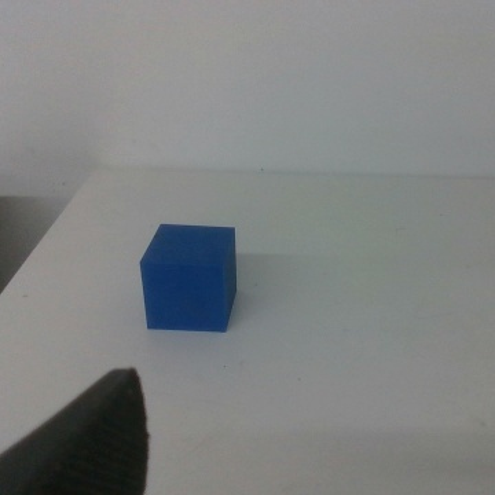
What's the along-axis gap between the gripper tips and the blue cube at column 189, row 260? No need to be exact.
About 25 centimeters, forward only.
State whether the blue cube at column 189, row 260 appears left or right of the gripper.
That's left.
